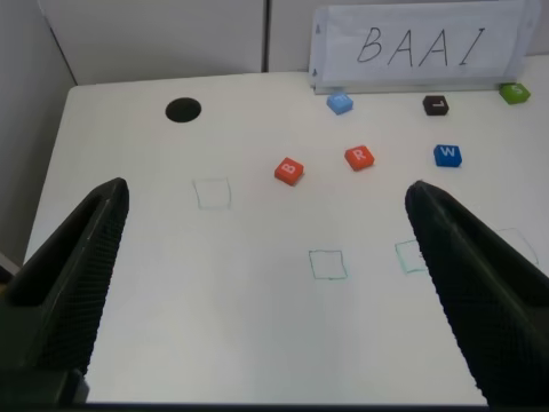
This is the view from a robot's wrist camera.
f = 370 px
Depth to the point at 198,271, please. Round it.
44cm
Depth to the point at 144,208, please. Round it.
49cm
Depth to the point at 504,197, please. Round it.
54cm
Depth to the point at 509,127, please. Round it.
61cm
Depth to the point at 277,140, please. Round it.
57cm
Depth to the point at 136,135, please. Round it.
56cm
